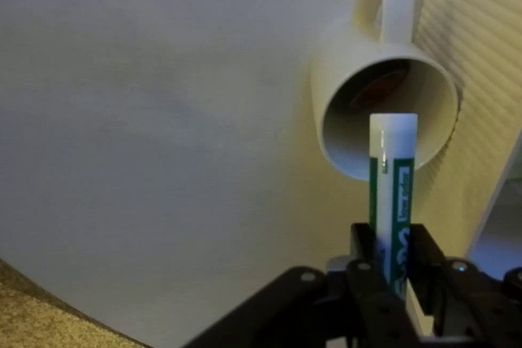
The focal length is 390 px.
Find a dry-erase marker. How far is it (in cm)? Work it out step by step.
Location: (392, 188)
Edge pixels: (369, 204), (411, 205)
Apparent span = √((411 - 369)² + (205 - 204)²) = 42 px
Real span ≈ 1.7 cm
Depth = focal length × real span / apparent span = 390 × 1.7 / 42 = 15.8 cm
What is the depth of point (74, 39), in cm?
26.8
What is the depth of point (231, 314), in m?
0.103
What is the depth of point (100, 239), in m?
0.387
